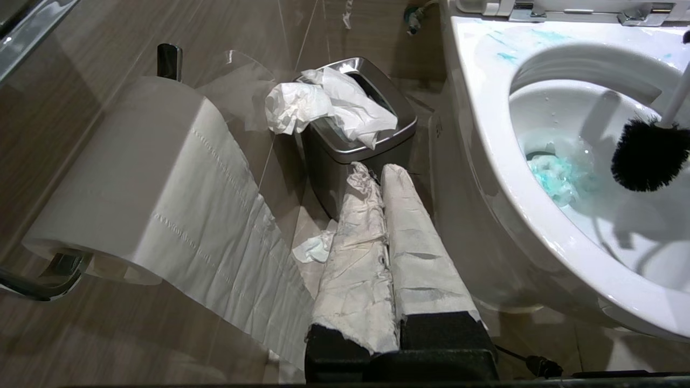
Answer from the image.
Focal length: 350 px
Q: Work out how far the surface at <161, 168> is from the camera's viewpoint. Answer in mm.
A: It's roughly 177 millimeters from the lens.
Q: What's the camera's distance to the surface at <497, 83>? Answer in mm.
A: It's about 500 millimeters away.
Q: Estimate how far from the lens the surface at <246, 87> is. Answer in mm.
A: That's 517 millimeters.
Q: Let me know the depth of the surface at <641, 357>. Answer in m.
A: 0.709 meters, roughly.
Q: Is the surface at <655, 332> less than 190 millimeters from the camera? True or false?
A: False
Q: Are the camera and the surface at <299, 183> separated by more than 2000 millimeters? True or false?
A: False
